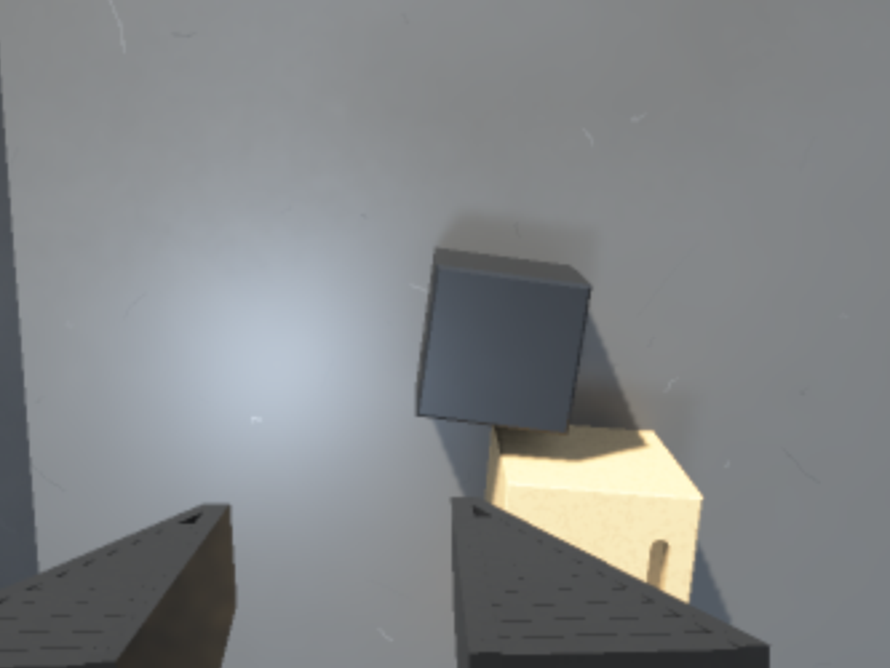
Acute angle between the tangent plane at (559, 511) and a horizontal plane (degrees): 0
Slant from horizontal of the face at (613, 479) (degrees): 89
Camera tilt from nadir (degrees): 11
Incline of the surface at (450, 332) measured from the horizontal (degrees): 0
